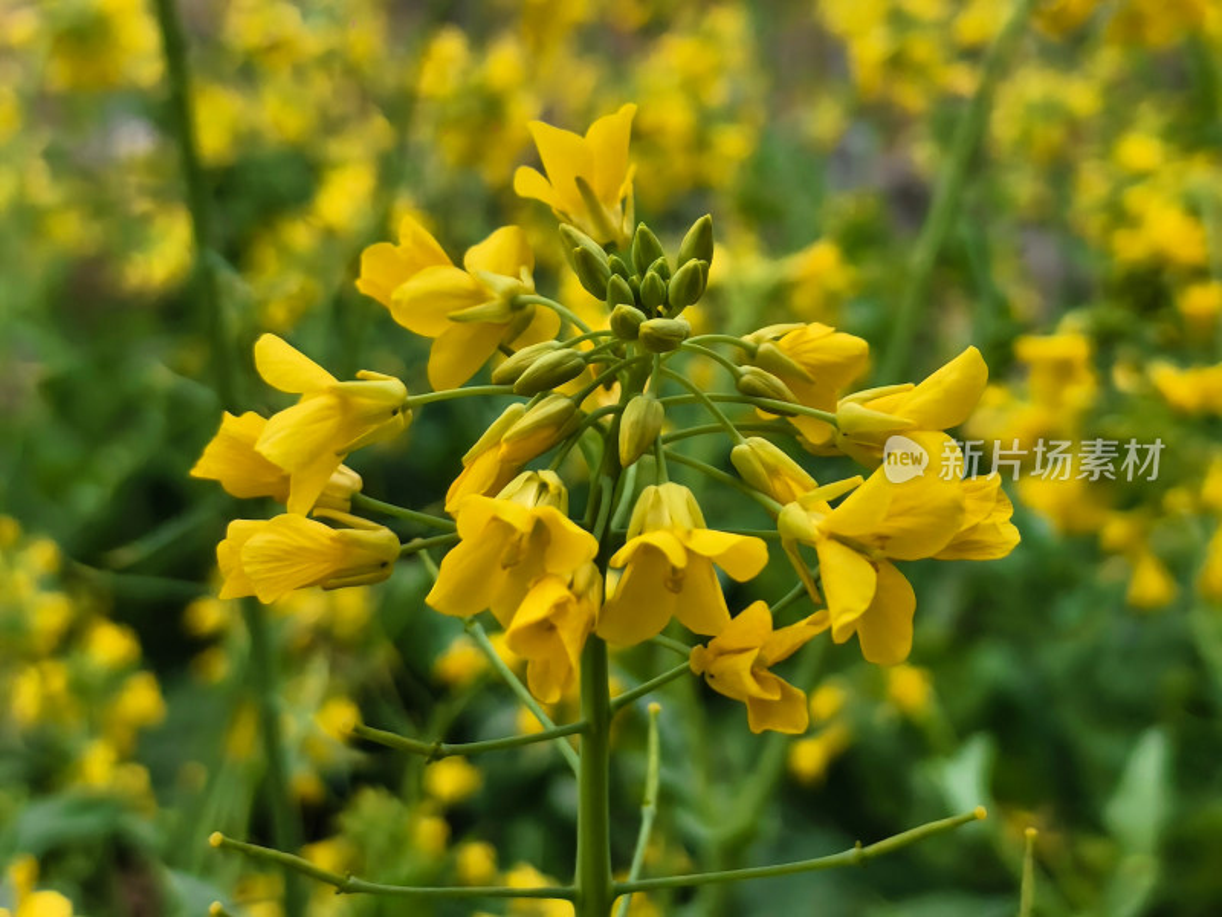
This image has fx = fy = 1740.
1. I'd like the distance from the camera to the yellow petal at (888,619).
0.138 m.
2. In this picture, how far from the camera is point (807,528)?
0.137 m.
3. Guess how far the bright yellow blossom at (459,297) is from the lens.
0.146 m.
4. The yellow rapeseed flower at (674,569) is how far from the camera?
0.133 m.
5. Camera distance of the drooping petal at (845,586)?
0.132 m.
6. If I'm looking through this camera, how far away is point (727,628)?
0.137 m.
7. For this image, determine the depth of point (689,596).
0.134 m.
